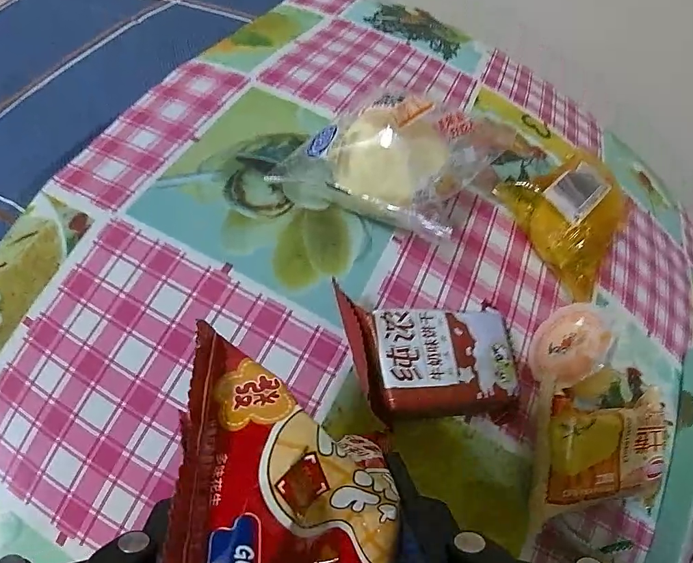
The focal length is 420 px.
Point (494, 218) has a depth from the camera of 0.23 m.
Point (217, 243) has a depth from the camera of 0.18 m.
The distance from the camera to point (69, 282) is 0.15 m.
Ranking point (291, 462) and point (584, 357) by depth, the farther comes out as point (584, 357).
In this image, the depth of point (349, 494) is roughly 0.08 m.
